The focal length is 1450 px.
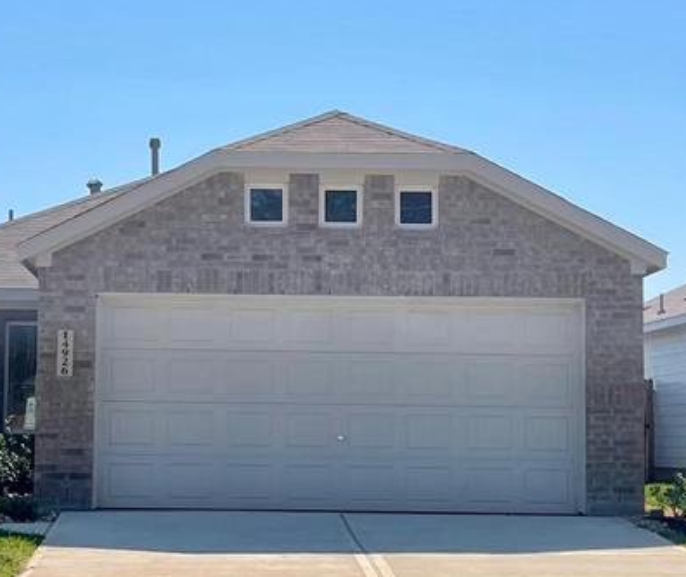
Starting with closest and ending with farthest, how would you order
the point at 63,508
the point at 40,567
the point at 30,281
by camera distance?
the point at 40,567 < the point at 63,508 < the point at 30,281

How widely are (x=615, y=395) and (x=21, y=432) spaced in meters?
7.22

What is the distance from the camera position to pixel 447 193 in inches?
627

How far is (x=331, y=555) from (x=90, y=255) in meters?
4.65

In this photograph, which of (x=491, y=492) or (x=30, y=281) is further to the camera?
(x=30, y=281)

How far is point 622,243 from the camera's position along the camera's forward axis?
15815mm

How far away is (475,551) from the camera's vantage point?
13.3 meters

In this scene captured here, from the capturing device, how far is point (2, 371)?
19308 millimetres

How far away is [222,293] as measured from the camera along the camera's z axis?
15.6m

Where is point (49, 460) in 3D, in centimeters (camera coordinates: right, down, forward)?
(-311, 182, 1532)

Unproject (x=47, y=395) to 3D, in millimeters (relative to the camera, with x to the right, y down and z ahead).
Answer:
(-3141, 1143, 15381)

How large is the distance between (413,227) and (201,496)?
3.70 m

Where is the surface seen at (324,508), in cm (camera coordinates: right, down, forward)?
(-20, 238, 1574)

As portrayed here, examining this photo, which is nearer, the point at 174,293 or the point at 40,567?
the point at 40,567

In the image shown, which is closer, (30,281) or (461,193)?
(461,193)

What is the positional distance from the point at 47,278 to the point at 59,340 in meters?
0.70

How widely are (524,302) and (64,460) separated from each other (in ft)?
17.1

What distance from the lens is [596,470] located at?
52.0 ft

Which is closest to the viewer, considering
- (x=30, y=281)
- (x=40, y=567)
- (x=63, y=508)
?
(x=40, y=567)

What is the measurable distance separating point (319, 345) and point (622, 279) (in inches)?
133

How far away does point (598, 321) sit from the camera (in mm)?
15859

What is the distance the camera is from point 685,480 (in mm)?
15527

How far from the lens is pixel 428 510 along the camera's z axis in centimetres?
1582
